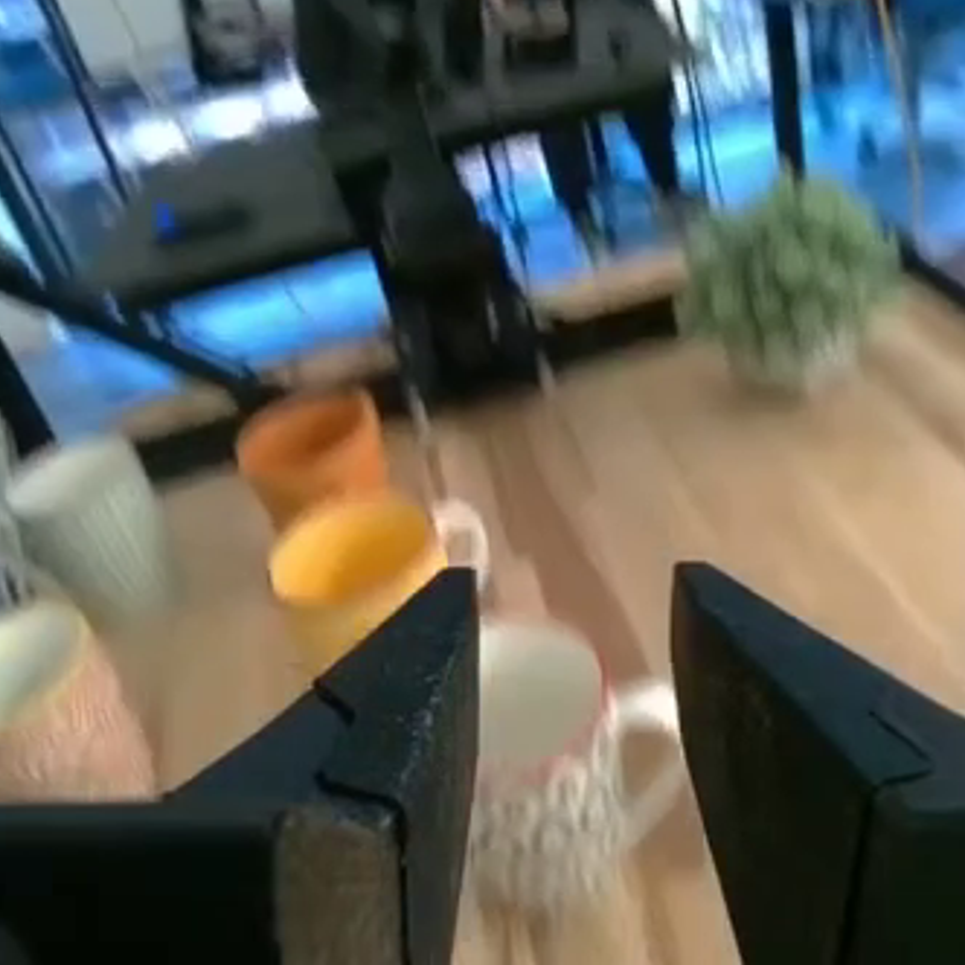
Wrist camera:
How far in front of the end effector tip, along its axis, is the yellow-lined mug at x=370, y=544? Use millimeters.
348 mm or so.
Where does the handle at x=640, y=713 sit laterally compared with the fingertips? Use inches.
Something like 1.8 in to the right.
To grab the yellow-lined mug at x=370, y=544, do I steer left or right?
Left, judging by the image.
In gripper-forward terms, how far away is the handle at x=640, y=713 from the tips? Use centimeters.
About 19.8 cm along the axis.
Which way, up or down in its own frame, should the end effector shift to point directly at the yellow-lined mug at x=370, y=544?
Move down.
